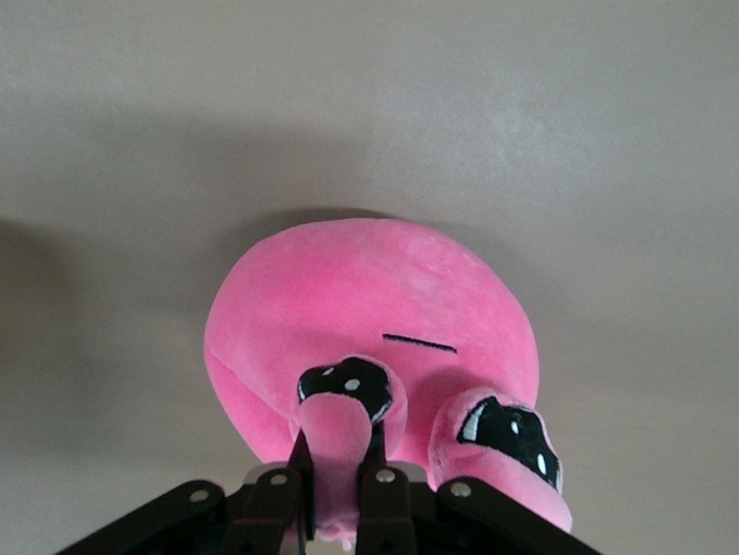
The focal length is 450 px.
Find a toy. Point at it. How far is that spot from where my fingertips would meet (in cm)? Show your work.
Where the fingertips would meet: at (342, 442), depth ≈ 16.4 cm
Toy: at (388, 297), depth ≈ 19.6 cm
Ahead = object depth − fingertip depth = 19.6 − 16.4 = 3.2 cm
Right of the fingertips ≈ 1.8 cm
Down from the fingertips ≈ -5.2 cm
Straight-line distance = √(ahead² + right² + down²) = √(3.2² + 1.8² + (-5.2)²) = 6.4 cm
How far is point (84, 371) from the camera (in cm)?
33.0
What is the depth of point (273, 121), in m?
0.278
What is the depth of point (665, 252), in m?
0.304
